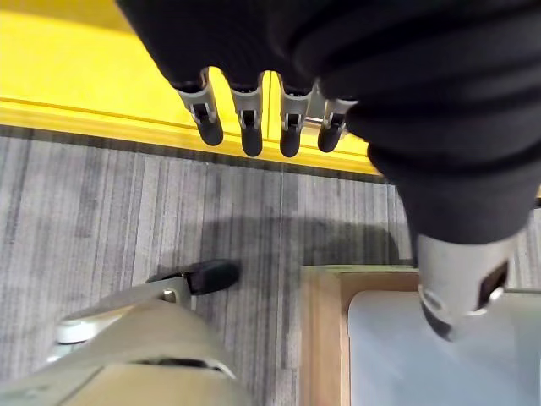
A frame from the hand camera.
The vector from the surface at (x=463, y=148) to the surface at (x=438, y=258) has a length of 47 millimeters.
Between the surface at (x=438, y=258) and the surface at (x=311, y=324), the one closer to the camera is the surface at (x=438, y=258).
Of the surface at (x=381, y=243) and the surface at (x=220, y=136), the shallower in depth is the surface at (x=220, y=136).
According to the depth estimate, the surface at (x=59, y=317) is 540 millimeters from the camera.
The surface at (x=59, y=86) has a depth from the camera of 376 millimeters.
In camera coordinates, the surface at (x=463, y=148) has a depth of 54 millimeters.
